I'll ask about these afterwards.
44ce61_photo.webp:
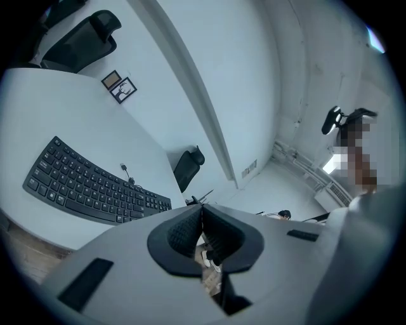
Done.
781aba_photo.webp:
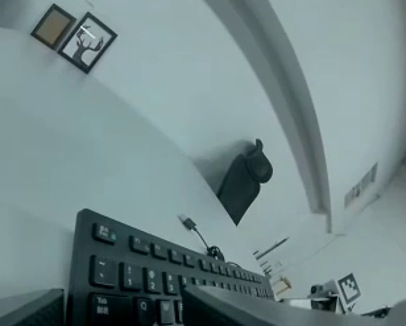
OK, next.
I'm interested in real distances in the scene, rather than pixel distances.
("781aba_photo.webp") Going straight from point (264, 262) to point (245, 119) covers 69 in.
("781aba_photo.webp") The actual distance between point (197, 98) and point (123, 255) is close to 36 in.
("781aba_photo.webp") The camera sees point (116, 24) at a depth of 26 in.
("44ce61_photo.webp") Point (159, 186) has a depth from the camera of 18 in.
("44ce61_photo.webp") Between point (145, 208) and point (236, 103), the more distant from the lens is point (236, 103).
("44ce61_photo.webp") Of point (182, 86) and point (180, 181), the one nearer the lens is point (182, 86).
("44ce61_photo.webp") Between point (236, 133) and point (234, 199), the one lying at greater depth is point (234, 199).
